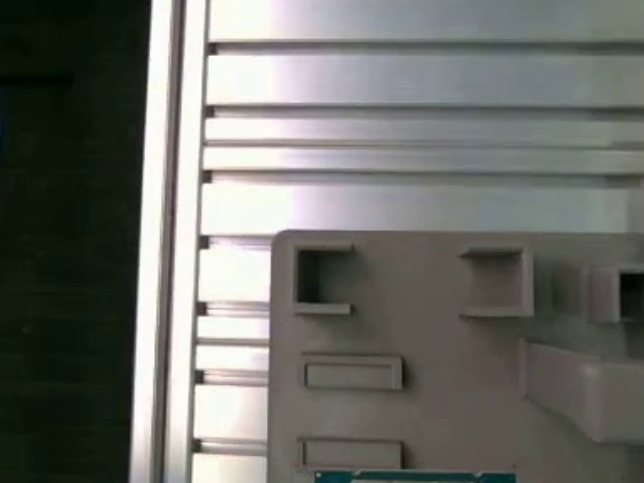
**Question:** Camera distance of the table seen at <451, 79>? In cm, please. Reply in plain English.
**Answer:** It's roughly 39.6 cm from the lens.

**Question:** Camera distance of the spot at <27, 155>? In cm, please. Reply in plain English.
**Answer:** It's roughly 127.7 cm from the lens.

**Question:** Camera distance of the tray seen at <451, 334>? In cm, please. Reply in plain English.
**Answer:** It's roughly 37.7 cm from the lens.

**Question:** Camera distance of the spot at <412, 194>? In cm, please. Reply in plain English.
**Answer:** It's roughly 39.1 cm from the lens.

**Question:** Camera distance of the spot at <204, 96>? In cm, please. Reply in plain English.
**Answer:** It's roughly 40.6 cm from the lens.

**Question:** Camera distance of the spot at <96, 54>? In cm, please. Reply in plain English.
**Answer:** It's roughly 128.5 cm from the lens.

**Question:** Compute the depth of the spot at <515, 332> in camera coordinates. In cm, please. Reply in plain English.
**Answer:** Somewhere near 37.4 cm.

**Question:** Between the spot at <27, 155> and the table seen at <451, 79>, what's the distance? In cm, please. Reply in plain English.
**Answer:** About 109.5 cm apart.

